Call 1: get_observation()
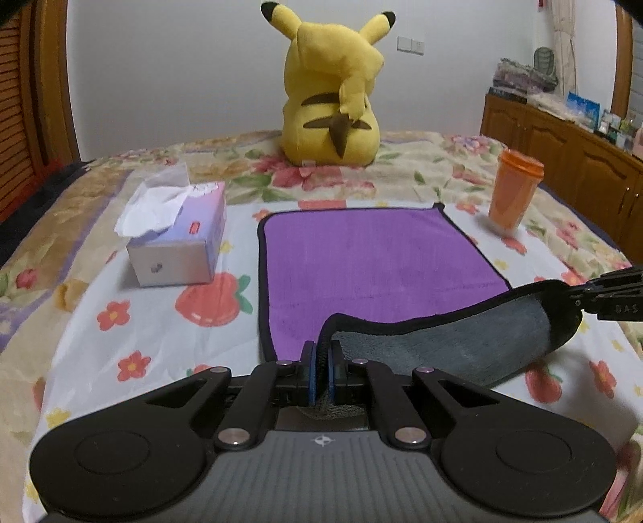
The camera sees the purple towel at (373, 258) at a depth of 0.346 m.
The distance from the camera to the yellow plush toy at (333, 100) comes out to 0.563 m.
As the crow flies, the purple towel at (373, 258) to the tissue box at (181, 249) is 0.212 m.
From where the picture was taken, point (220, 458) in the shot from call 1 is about 0.051 m away.
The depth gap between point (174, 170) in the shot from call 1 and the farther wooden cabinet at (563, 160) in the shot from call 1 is 0.717 m.
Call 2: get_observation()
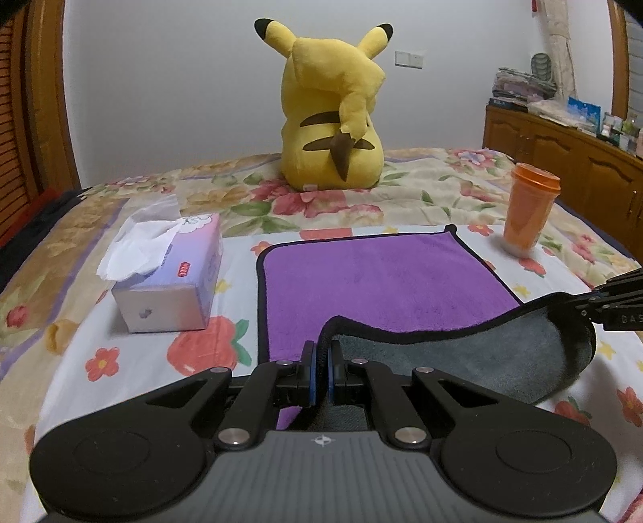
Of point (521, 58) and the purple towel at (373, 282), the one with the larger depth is point (521, 58).
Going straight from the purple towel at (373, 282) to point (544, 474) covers 0.293 m.
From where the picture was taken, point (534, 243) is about 0.377 m away.
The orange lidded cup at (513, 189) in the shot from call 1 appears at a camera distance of 0.380 m.
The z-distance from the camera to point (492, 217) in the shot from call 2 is 0.543 m.
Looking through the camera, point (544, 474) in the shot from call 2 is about 0.037 m away.
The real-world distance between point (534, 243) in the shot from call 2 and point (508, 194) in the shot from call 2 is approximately 0.403 m.
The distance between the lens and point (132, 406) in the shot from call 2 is 0.063 m.
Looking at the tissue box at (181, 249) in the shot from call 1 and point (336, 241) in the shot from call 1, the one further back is point (336, 241) in the shot from call 1.
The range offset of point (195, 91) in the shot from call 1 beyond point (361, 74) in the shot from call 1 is 0.729 m.
